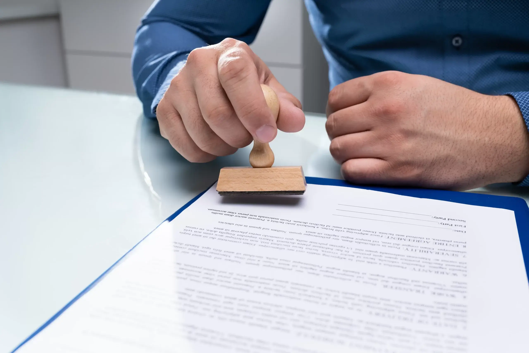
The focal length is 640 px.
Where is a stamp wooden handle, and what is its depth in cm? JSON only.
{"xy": [260, 148], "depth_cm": 49.6}
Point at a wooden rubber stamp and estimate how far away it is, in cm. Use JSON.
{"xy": [262, 168], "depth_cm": 48.6}
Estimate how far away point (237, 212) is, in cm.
46.7
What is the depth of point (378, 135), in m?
0.519
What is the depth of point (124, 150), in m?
0.604
